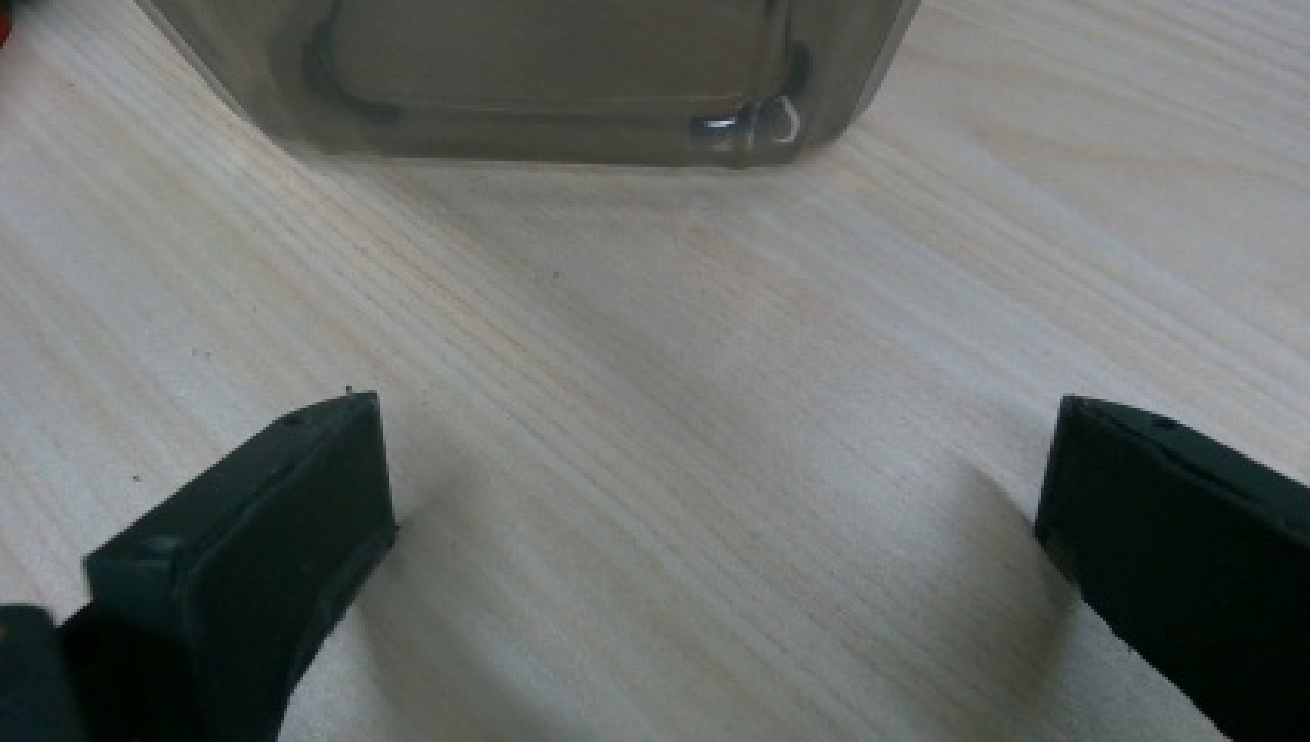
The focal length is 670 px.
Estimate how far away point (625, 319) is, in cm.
11.5
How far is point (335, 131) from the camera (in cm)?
13.2
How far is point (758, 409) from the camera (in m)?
0.107
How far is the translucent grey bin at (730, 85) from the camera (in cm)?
14.0
